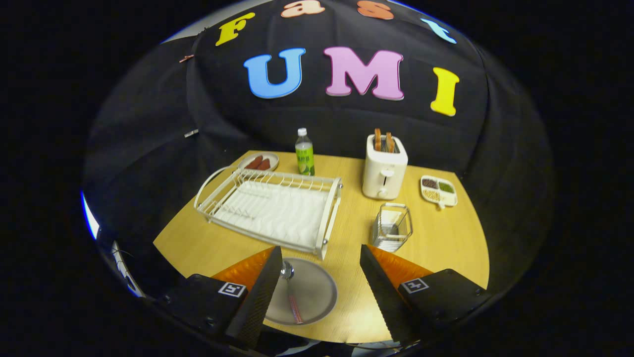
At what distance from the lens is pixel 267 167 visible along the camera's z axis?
0.651 meters

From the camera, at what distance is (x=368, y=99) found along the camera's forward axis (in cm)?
58.4

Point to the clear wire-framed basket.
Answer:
(392, 227)

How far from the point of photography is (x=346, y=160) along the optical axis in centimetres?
69.9

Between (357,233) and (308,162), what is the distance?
0.307 m

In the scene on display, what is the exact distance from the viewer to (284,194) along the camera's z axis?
1.719 feet

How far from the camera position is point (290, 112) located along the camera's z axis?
683 mm

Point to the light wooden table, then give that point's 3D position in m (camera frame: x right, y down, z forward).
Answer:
(446,243), at (0.354, 0.190, 0.330)

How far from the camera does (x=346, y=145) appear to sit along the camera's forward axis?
2.481ft

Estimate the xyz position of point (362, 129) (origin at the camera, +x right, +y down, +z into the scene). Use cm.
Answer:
(19.0, -29.2, 68.7)

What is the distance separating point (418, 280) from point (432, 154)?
0.862 m

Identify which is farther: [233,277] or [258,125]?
[258,125]

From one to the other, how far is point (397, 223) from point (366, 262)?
29.6cm

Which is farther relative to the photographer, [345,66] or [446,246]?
[345,66]

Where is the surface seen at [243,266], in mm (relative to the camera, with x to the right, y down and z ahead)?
(-58, 70, 97)

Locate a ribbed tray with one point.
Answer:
[270,208]

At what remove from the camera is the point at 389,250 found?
330 millimetres

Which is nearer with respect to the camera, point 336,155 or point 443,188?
point 443,188

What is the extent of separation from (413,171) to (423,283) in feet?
2.155

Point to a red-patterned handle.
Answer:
(296, 311)

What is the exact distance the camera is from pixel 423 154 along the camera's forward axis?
712mm
